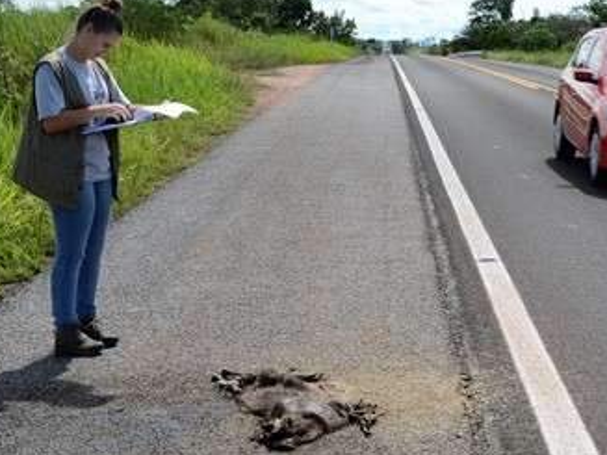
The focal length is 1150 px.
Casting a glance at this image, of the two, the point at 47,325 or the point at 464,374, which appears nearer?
the point at 464,374

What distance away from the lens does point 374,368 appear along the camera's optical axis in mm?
5104

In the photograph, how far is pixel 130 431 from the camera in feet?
14.4

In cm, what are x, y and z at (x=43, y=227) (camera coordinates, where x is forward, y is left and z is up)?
(801, 179, 0)

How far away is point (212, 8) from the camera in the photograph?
155ft

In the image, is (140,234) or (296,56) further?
(296,56)

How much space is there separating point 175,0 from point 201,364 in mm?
26549

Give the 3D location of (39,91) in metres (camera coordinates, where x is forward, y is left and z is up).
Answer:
(5.13, 1.16, 0.59)

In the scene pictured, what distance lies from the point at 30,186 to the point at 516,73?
37.6m

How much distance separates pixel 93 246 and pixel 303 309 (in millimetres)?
1194

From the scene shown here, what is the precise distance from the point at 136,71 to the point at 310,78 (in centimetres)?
1800

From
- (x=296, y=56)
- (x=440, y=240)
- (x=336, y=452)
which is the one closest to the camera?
(x=336, y=452)

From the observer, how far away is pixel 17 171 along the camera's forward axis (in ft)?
17.5

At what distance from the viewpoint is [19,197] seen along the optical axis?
28.1ft

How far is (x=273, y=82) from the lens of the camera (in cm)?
3126

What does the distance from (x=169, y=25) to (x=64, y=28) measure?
390 inches

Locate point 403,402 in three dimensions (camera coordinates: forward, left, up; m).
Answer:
(4.65, -0.41, -0.71)

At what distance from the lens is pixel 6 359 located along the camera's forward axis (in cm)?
538

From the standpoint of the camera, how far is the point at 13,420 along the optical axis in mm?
4543

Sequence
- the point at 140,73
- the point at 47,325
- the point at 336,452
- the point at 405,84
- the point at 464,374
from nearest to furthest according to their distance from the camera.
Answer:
1. the point at 336,452
2. the point at 464,374
3. the point at 47,325
4. the point at 140,73
5. the point at 405,84

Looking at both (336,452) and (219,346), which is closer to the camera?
(336,452)

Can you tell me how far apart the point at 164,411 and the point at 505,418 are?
1353 millimetres

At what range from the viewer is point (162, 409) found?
462 centimetres
